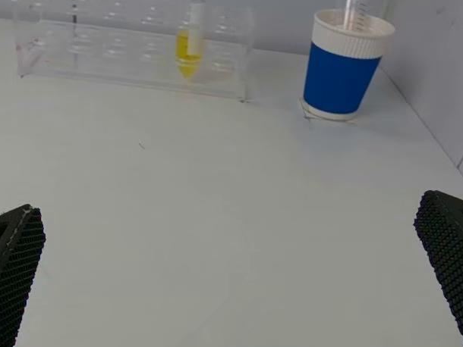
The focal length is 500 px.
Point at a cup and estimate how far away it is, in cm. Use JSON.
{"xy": [348, 51], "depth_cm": 45.6}
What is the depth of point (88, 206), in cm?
35.0
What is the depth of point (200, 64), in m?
0.512
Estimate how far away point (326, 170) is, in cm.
42.8
